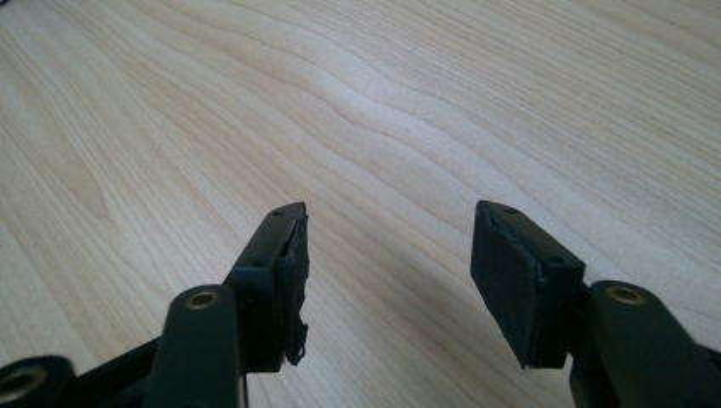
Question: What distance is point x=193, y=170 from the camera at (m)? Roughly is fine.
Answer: 0.17 m

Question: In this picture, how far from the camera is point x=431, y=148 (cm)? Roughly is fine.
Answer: 16 cm

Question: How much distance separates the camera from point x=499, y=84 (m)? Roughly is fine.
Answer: 0.16 m

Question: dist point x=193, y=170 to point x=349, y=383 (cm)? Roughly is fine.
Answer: 12 cm

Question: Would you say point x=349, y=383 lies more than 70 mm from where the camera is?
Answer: Yes

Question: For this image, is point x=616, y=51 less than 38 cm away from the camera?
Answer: Yes

